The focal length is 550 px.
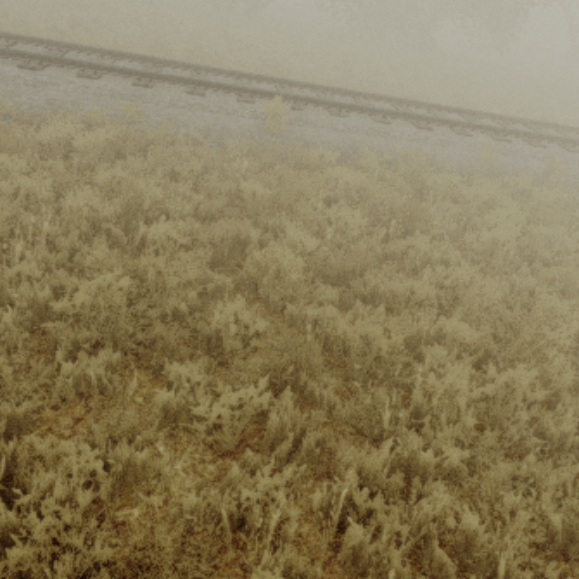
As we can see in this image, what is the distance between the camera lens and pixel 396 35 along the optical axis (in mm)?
28079

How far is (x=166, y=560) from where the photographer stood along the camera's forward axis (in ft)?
10.8

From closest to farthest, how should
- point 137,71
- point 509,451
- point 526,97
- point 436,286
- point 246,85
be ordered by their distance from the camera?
point 509,451 < point 436,286 < point 137,71 < point 246,85 < point 526,97

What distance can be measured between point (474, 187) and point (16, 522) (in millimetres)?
7946

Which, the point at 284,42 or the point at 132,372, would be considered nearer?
the point at 132,372

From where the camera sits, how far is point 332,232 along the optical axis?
7.20 meters

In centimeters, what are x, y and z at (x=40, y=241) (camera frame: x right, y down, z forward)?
(-262, -58, 624)

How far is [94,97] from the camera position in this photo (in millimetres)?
9939

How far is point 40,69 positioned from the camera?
10.2 metres

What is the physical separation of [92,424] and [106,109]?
6.86 metres

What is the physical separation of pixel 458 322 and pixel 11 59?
9817mm

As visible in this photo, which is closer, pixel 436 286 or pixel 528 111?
pixel 436 286

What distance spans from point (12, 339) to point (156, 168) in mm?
4111

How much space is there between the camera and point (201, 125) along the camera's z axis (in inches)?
387

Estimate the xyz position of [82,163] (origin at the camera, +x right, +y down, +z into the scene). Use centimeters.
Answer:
(-291, -185, 802)

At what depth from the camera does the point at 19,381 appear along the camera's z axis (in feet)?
14.8

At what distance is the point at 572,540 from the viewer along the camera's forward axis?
4188mm

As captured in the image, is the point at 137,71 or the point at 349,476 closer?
the point at 349,476

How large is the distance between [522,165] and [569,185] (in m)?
1.07

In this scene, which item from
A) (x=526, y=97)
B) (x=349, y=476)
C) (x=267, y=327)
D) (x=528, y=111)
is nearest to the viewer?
(x=349, y=476)

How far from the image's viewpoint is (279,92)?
1127cm

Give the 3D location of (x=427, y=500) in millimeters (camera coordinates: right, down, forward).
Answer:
(953, 1374, 3957)

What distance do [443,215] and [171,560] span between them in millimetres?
6989
